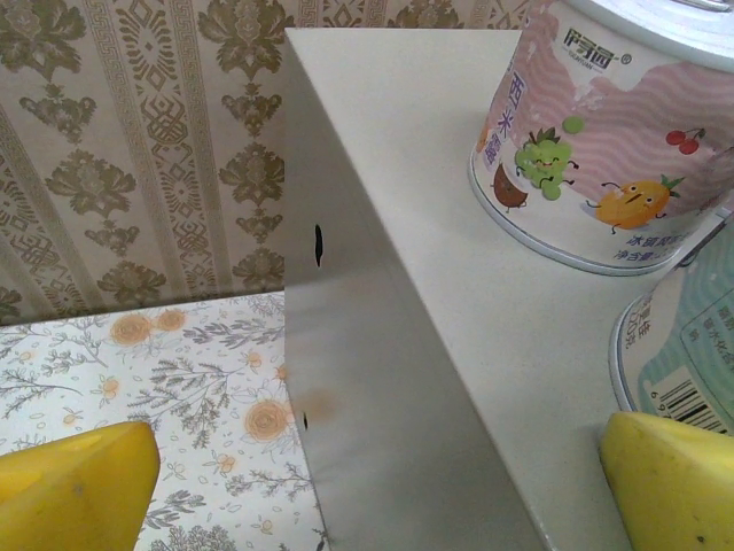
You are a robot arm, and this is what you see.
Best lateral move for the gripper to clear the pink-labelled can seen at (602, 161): left.
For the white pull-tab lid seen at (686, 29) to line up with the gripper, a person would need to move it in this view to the left.
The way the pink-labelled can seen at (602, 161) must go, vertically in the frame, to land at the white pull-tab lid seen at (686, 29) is up.
